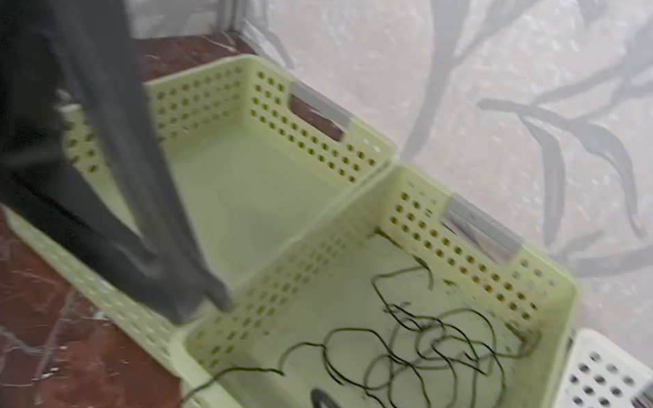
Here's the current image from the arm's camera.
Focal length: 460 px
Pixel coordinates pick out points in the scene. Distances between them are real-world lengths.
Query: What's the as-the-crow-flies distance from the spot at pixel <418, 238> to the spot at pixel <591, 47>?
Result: 24.3 centimetres
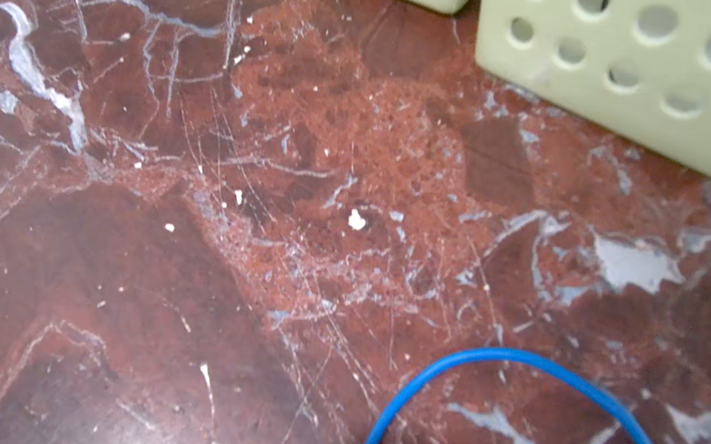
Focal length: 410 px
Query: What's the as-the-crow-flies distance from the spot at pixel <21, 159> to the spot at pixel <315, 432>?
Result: 15.5 centimetres
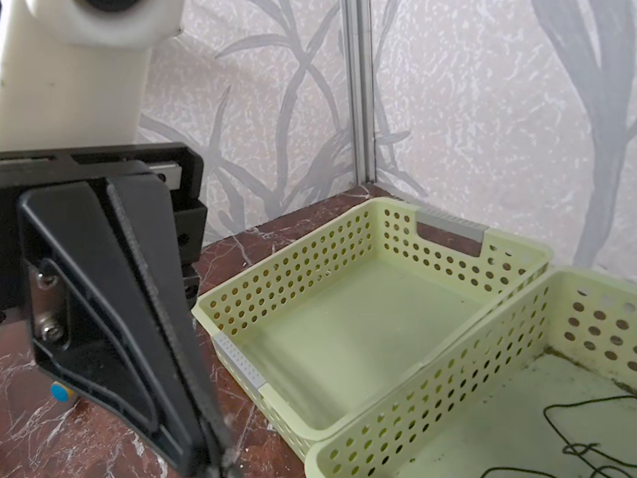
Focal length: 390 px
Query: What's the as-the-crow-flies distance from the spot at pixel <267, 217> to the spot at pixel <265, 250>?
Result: 16.1 centimetres
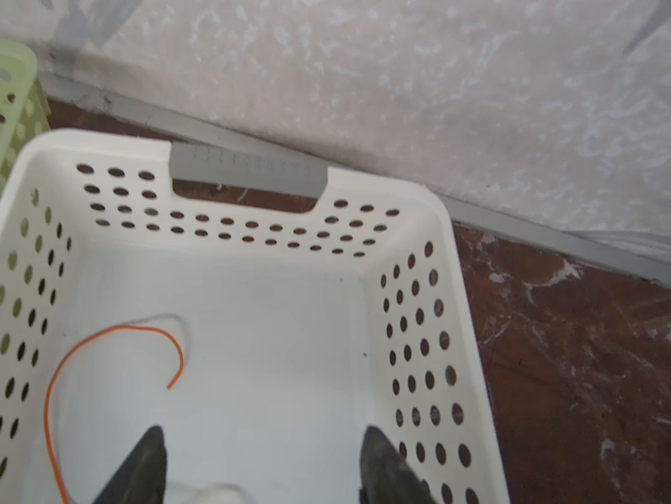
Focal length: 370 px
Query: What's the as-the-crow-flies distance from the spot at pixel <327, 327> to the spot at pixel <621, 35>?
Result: 23.1 centimetres
